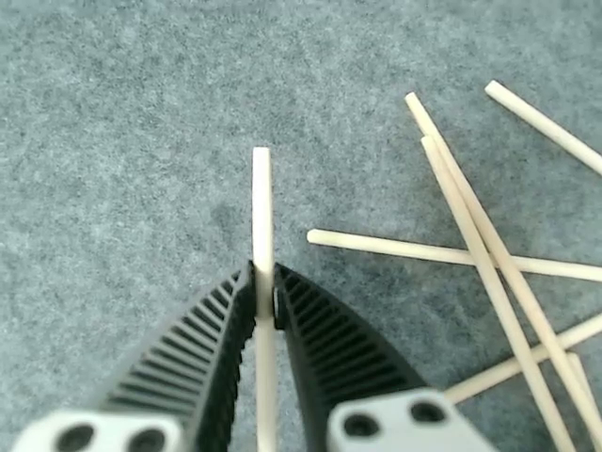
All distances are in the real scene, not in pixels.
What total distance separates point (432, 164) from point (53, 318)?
0.156m

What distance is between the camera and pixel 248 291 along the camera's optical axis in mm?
119

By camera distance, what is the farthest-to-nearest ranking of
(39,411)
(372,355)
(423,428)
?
1. (39,411)
2. (372,355)
3. (423,428)

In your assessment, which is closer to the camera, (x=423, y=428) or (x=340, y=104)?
(x=423, y=428)

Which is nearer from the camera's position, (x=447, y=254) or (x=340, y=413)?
(x=340, y=413)

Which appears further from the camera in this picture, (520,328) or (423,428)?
(520,328)

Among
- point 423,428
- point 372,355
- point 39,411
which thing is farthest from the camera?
point 39,411

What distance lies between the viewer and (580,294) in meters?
0.166

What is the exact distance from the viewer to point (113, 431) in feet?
0.227

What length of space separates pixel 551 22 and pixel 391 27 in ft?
0.227

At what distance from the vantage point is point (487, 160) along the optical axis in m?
0.172

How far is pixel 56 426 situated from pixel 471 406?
142 mm

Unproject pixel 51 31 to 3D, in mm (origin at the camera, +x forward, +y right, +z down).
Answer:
(174, -102, -80)

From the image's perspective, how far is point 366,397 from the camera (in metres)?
0.083

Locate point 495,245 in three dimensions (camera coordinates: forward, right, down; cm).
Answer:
(16.4, 7.5, 0.7)

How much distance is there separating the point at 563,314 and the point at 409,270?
6.2 centimetres

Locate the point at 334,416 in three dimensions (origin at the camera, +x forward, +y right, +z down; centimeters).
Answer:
(7.4, 0.6, 3.3)

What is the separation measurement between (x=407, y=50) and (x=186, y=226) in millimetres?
115

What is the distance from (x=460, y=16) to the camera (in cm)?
18.0

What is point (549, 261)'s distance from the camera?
166 millimetres

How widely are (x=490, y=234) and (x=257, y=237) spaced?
0.301 feet

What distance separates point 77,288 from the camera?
0.161 m

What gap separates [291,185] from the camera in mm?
168
